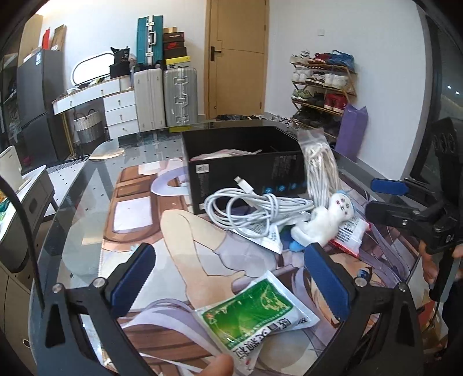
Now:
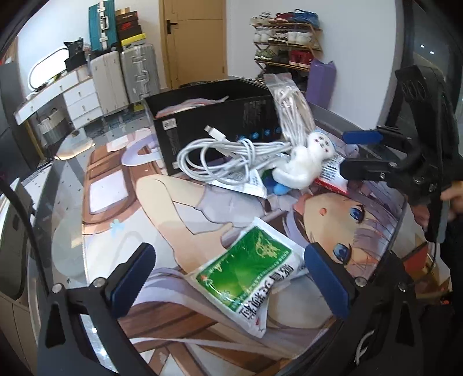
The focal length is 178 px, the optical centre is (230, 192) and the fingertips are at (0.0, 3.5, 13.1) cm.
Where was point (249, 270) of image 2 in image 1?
[251, 317]
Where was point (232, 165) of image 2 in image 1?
[255, 217]
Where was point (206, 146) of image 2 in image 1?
[234, 197]
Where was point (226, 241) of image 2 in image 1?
[236, 287]
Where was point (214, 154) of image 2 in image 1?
[240, 203]
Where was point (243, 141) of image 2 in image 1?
[269, 196]
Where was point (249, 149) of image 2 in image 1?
[273, 205]
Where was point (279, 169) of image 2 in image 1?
[298, 228]
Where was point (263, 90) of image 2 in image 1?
[295, 144]
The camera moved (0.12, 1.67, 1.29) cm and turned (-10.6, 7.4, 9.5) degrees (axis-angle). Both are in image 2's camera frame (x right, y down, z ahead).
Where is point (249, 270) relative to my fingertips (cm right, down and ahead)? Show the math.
In image 1: (251, 317)
Lens distortion: too large to triangulate
Depth ≈ 11.8 cm
Right of the camera ≈ 1.4 cm
Down from the camera ≈ 5.6 cm
From the fingertips = (right, down, depth) − fingertips = (1.4, 5.6, 11.8) − (0.0, 3.5, 13.1) = (1.4, 2.1, -1.3) cm
Between the fingers? maybe
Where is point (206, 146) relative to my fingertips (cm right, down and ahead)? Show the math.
In image 1: (234, 197)
Lens distortion: too large to triangulate
Depth ≈ 17.0 cm
Right of the camera = (x − centre x) × depth / focal length = (206 − 230) × 17.0 / 178 = -2.3 cm
Down from the camera = (y − centre y) × depth / focal length = (146 − 192) × 17.0 / 178 = -4.4 cm
From the fingertips = (right, down, depth) − fingertips = (-2.3, -4.4, 17.0) − (0.0, 3.5, 13.1) = (-2.3, -7.9, 3.9) cm
Between the fingers? no
